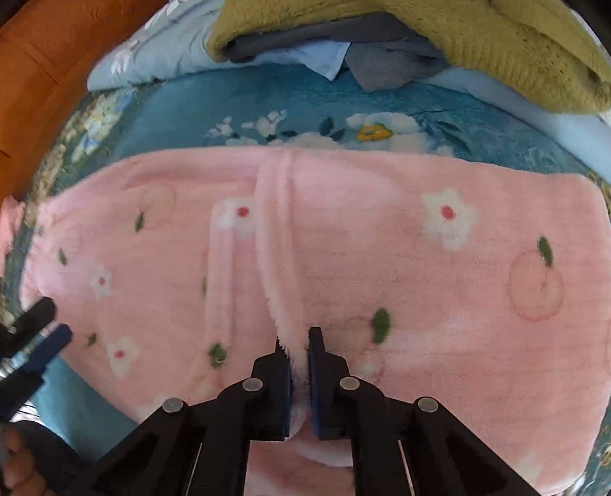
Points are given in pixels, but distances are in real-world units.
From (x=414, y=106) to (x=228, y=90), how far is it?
8.73 inches

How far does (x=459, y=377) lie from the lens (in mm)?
105

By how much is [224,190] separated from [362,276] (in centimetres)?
11.8

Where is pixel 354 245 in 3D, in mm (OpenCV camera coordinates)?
(27, -2, 141)

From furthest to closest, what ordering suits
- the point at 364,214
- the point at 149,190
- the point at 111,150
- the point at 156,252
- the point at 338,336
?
1. the point at 111,150
2. the point at 149,190
3. the point at 156,252
4. the point at 364,214
5. the point at 338,336

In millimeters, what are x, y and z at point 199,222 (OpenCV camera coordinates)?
(-78, -20, 176)

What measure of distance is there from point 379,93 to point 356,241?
0.590 ft

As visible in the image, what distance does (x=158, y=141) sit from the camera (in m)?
0.270

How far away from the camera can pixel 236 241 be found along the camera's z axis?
0.159m

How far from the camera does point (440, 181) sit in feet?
0.483

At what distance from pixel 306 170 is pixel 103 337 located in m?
0.213

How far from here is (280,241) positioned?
0.472 feet

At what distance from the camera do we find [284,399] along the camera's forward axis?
0.075 meters

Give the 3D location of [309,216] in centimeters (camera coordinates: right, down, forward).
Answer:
(0.2, -1.9, 15.0)

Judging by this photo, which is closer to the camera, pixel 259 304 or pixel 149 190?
pixel 259 304

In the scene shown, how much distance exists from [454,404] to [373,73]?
0.841 feet

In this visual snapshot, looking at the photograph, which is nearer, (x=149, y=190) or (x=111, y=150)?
(x=149, y=190)

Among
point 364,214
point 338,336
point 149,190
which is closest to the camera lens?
point 338,336

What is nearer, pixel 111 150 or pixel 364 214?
pixel 364 214

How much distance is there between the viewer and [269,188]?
156 mm

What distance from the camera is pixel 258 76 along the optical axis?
267 millimetres

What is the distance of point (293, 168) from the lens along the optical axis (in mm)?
161

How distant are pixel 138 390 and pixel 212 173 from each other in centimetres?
17.8
